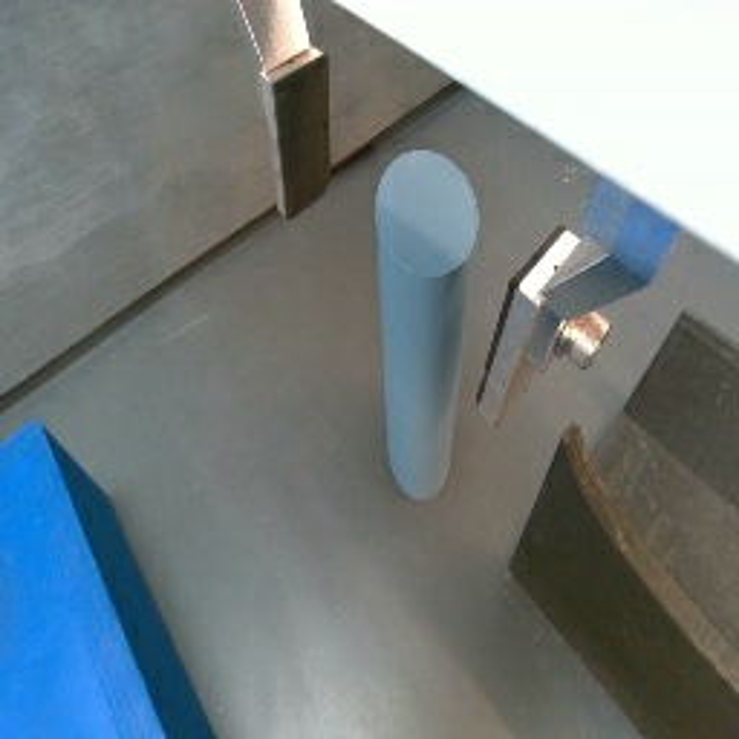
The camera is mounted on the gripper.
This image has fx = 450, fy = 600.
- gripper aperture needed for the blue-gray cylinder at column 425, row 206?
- 0.025 m.
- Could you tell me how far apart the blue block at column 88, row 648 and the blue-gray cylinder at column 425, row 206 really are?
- 0.136 m.
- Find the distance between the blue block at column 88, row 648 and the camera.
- 0.129 m.
